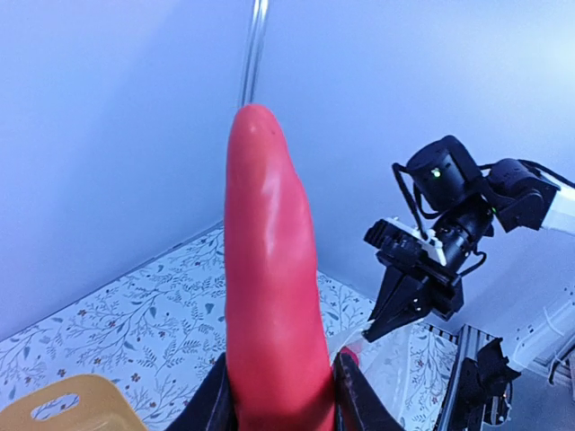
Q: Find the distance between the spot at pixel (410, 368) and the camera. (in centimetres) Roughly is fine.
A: 53 centimetres
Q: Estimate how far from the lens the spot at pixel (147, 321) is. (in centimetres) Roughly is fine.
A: 54 centimetres
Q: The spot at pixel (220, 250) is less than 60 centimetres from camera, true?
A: Nope
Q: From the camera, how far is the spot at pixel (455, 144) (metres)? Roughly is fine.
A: 0.29 metres
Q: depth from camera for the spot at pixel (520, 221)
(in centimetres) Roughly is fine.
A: 26 centimetres
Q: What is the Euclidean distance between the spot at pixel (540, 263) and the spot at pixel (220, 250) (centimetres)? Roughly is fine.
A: 78 centimetres
